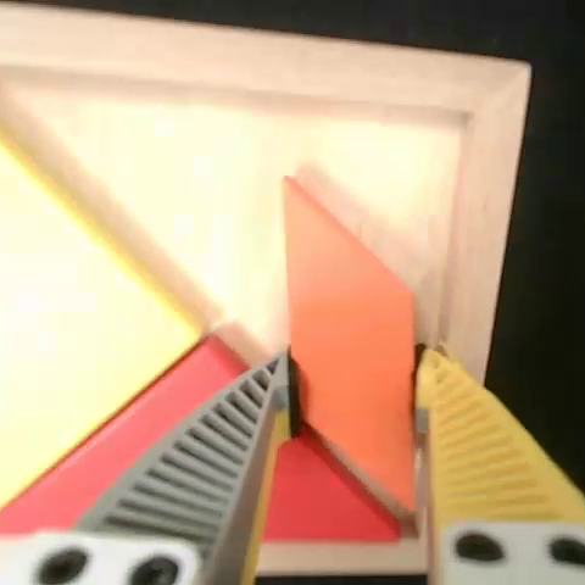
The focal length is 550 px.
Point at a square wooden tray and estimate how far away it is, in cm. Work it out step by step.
Position in the image: (172, 127)
Edge pixels: (211, 331), (246, 30)
Apparent size = √((246 − 211)² + (331 − 30)²) = 303 px
Real size ≈ 6.9 cm
Depth = focal length × real size / apparent size = 550 × 6.9 / 303 = 12.5 cm
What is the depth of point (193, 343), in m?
0.132
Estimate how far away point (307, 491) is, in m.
0.145
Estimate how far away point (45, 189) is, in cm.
12.1
